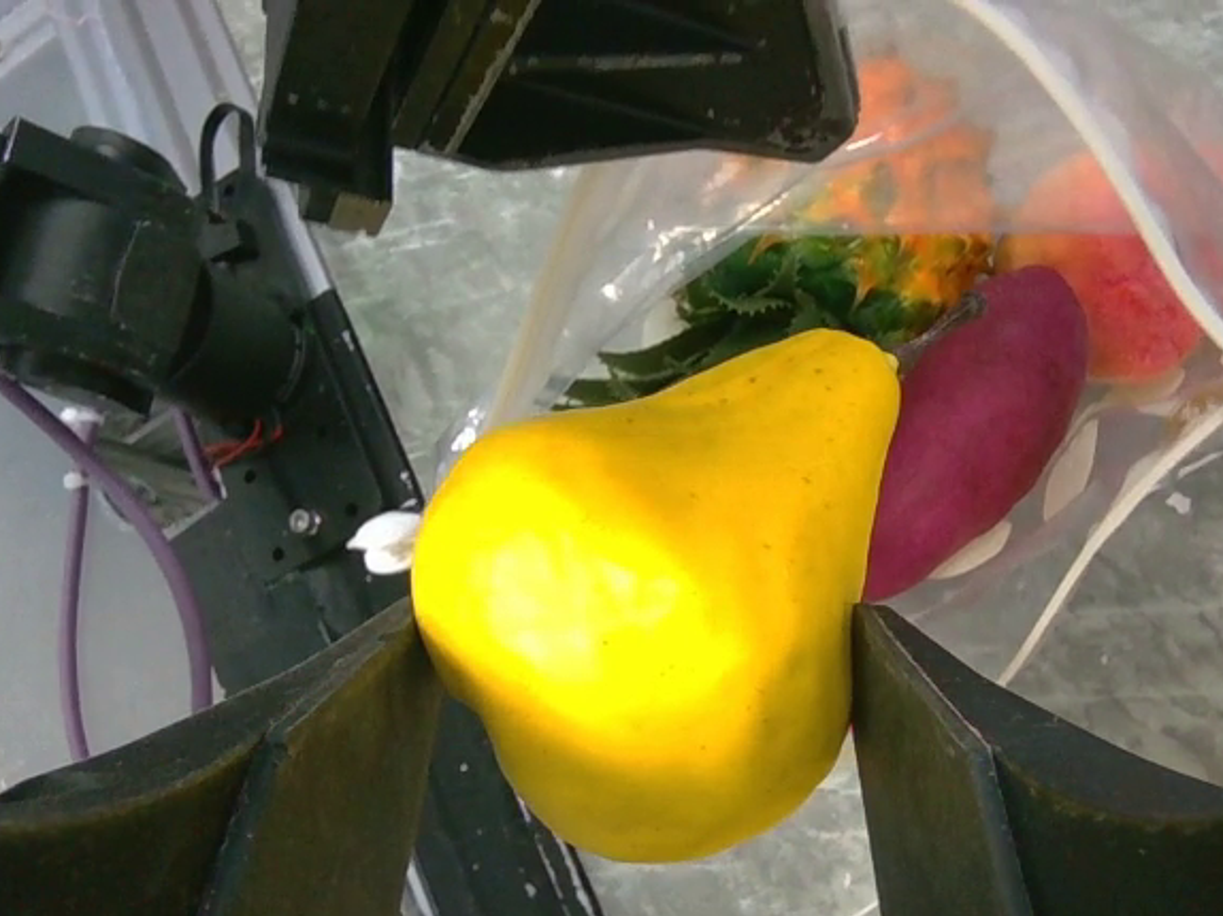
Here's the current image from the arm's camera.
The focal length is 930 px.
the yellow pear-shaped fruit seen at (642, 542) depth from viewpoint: 4.8 inches
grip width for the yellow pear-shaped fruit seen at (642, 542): 2.5 inches
